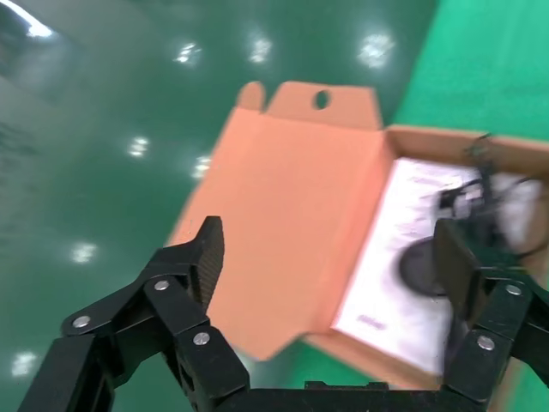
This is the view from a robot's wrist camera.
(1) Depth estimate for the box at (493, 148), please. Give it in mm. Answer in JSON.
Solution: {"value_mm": 324}
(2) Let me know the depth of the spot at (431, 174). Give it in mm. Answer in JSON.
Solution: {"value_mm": 382}
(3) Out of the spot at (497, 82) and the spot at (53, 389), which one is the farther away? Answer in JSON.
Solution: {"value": "spot at (497, 82)"}
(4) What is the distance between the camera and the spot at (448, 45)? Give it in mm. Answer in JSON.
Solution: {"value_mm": 420}
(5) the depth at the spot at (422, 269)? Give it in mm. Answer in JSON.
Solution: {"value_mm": 349}
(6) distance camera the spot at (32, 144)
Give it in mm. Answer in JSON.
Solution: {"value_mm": 924}
